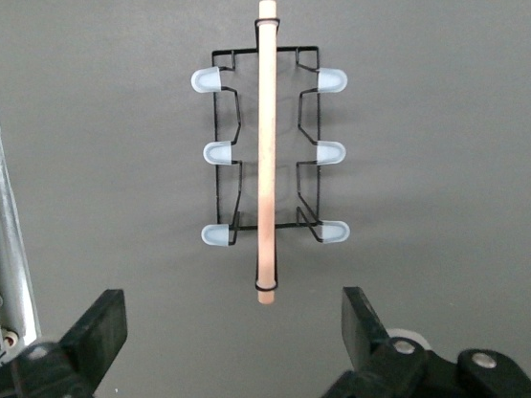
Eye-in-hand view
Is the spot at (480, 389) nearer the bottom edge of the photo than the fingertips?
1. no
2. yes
2
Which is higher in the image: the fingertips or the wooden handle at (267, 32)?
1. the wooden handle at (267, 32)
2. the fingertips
1
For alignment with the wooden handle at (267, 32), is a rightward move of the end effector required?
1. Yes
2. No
1
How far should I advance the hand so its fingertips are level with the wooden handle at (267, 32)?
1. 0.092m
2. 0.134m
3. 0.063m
2
